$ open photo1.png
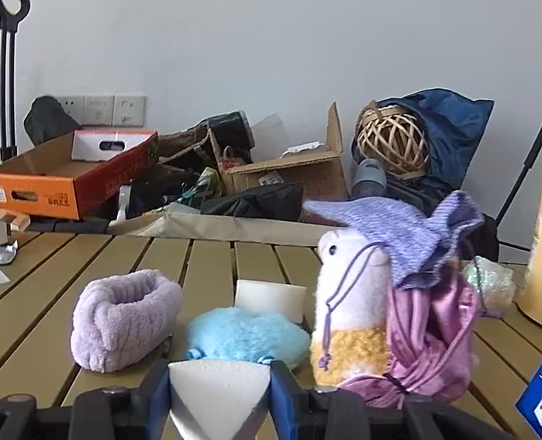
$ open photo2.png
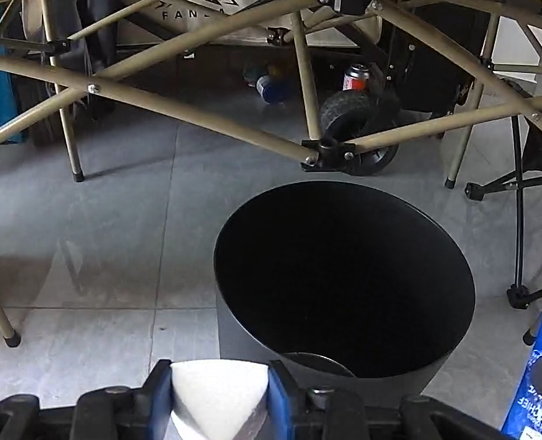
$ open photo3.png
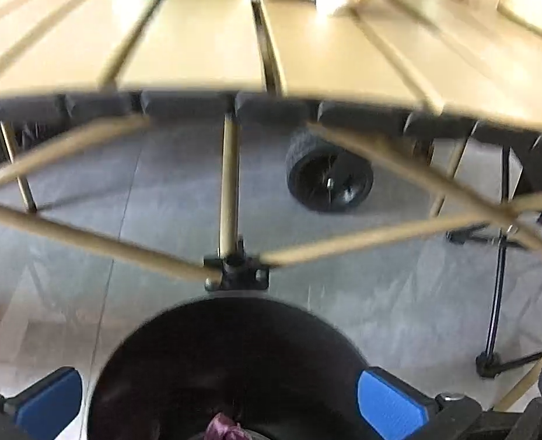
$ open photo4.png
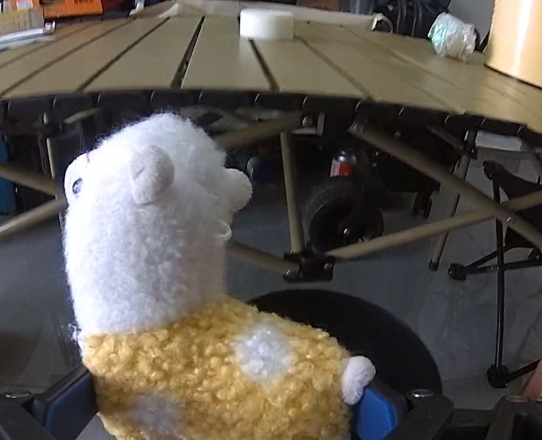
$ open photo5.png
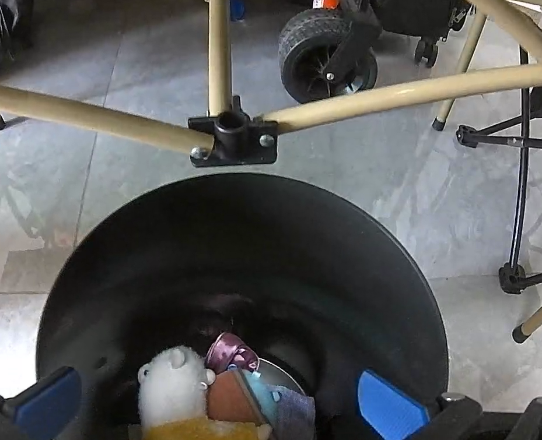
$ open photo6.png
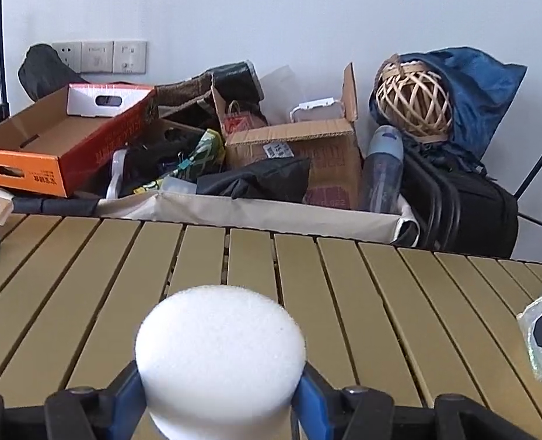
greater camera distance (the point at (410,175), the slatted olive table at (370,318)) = The point at (410,175)
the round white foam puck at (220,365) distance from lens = 0.11 metres
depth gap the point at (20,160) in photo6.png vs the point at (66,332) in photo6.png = 0.24 metres
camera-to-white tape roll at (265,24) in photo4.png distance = 0.45 metres
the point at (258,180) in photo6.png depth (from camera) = 0.63 metres
